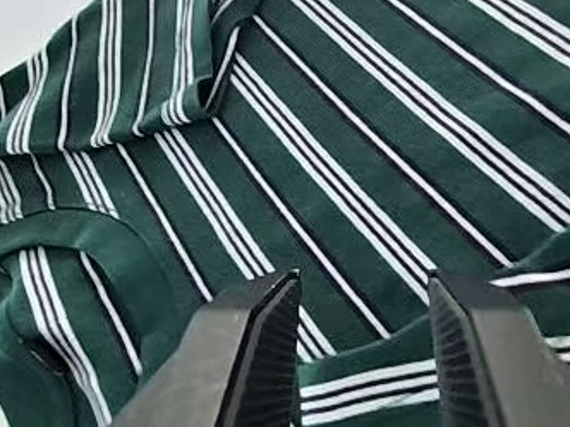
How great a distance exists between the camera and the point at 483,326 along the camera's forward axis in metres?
0.068

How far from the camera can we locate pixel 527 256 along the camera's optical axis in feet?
0.430

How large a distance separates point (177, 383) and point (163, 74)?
0.192 meters

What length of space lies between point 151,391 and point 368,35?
15.9cm

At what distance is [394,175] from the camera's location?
0.164 metres

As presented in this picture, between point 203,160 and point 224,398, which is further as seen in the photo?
point 203,160

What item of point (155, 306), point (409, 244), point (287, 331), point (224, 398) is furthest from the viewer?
point (155, 306)

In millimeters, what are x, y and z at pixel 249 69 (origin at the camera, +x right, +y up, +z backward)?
(-13, 57, -217)

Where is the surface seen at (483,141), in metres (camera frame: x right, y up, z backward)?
(0.059, 0.022, -0.151)

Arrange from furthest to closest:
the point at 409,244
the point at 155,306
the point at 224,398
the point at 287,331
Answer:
the point at 155,306 → the point at 409,244 → the point at 287,331 → the point at 224,398

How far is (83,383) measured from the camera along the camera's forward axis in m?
0.196

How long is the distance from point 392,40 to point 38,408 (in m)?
0.182

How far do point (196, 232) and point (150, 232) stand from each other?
2.3 cm

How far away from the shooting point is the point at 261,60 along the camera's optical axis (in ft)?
0.707

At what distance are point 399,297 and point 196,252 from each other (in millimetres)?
82

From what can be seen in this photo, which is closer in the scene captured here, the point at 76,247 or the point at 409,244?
the point at 409,244

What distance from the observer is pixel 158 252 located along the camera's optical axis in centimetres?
20.6

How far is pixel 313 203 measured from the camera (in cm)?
17.7

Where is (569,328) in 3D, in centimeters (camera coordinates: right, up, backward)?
(6.9, -2.8, -11.6)

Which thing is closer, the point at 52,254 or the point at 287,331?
the point at 287,331

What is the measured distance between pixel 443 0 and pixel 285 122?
2.74 inches

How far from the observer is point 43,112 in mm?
267

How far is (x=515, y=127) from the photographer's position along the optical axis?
5.79 inches
